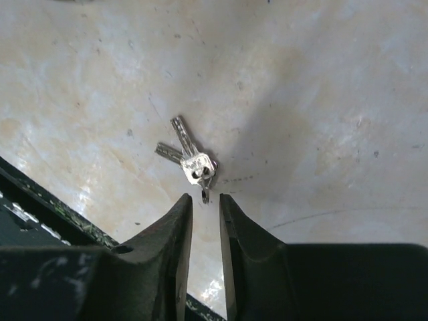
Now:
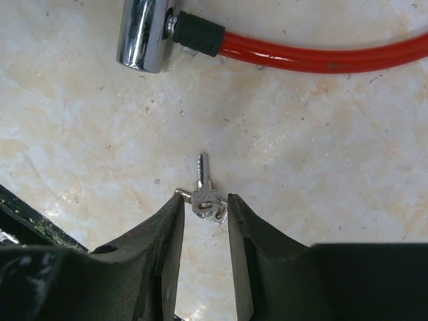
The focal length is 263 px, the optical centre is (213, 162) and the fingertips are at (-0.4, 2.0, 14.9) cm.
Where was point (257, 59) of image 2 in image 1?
out of view
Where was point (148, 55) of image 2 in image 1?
out of view
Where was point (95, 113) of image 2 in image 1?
[57, 71]
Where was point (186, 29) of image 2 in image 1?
out of view
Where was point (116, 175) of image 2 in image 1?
[92, 135]
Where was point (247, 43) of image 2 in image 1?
out of view
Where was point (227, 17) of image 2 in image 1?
out of view
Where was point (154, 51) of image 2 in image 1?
out of view
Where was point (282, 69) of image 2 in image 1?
out of view
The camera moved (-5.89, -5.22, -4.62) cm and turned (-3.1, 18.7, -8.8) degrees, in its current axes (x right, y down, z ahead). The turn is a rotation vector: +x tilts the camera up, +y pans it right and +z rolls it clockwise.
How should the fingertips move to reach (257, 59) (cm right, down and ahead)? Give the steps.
Match in image 1: out of view, so can't triangulate
Estimated depth: about 14.5 cm
Right of the camera = (x - centre x) * depth / focal length = (257 - 213) * 14.5 / 263 = 2.4 cm
Down from the camera = (y - centre y) * depth / focal length = (59 - 162) * 14.5 / 263 = -5.7 cm
Offset = (right, down, depth) - fingertips = (2.4, -5.7, 14.5) - (-0.4, 2.0, 14.9) = (2.8, -7.7, -0.4) cm
Would the fingertips close on that exact spot? no
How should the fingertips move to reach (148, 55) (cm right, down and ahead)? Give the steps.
Match in image 1: out of view, so can't triangulate
Estimated depth: about 13.5 cm
Right of the camera = (x - centre x) * depth / focal length = (148 - 213) * 13.5 / 263 = -3.3 cm
Down from the camera = (y - centre y) * depth / focal length = (55 - 162) * 13.5 / 263 = -5.5 cm
Offset = (right, down, depth) - fingertips = (-3.3, -5.5, 13.5) - (-0.4, 2.0, 14.9) = (-2.9, -7.5, -1.4) cm
Would the fingertips close on that exact spot? no
